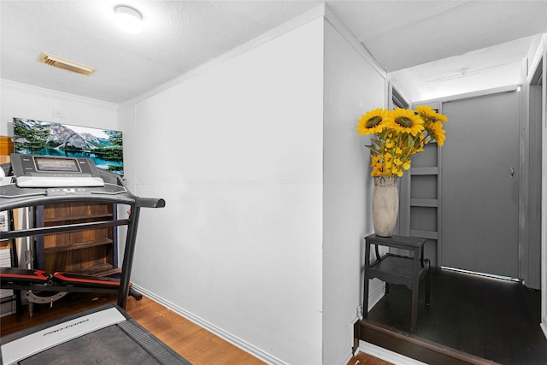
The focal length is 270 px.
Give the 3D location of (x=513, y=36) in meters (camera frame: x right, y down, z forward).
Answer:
(1.81, -1.11, 2.03)

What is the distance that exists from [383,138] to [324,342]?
4.94 feet

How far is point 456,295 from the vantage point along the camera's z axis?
2664 millimetres

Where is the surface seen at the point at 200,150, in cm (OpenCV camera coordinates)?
(-70, -31, 255)

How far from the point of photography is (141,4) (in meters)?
1.69

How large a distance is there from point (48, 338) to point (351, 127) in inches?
99.3

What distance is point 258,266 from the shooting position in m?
2.10

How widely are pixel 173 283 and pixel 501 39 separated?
3.67 meters

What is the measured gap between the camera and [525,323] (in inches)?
83.4

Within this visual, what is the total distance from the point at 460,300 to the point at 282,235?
6.40 feet

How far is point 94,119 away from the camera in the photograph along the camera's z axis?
3.54m

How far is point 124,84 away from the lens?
298cm

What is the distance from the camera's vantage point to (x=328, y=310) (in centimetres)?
180

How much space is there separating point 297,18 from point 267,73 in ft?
1.32

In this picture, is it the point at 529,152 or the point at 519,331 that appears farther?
the point at 529,152

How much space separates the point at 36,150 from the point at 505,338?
181 inches

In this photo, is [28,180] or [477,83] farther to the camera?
[477,83]

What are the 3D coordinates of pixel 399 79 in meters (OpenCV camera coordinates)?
(1.48, -1.22, 3.15)

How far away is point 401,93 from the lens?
3.17m

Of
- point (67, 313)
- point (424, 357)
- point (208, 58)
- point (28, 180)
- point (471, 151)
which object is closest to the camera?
point (28, 180)

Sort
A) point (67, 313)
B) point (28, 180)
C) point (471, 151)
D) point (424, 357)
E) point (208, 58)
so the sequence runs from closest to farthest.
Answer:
point (28, 180), point (424, 357), point (208, 58), point (67, 313), point (471, 151)

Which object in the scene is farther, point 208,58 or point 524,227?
point 524,227

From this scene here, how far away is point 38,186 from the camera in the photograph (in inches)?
60.4
